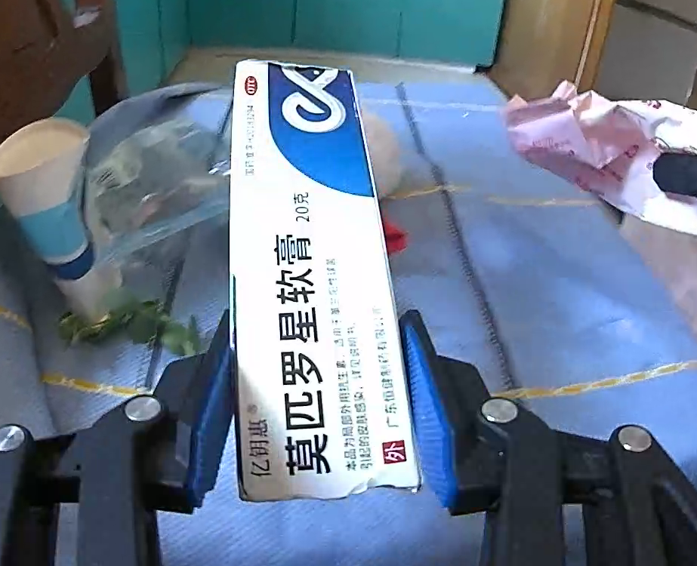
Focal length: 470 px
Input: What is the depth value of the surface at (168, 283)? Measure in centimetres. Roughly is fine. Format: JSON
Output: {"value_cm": 24}
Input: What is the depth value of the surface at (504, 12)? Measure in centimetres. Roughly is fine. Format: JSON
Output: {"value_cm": 161}
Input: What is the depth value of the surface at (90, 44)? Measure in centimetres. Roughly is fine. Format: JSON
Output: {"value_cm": 30}
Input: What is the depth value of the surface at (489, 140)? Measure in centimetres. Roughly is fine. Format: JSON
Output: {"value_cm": 38}
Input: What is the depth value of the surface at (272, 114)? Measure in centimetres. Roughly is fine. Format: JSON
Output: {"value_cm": 13}
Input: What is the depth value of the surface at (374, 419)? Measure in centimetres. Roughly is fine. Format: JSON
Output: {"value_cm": 10}
